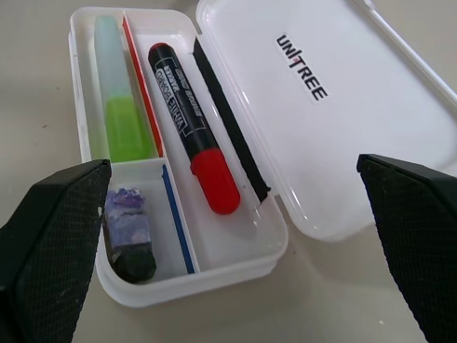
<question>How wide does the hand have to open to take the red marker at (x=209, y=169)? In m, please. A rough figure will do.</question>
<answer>0.02m</answer>
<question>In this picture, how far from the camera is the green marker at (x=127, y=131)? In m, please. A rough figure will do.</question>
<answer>0.20m</answer>
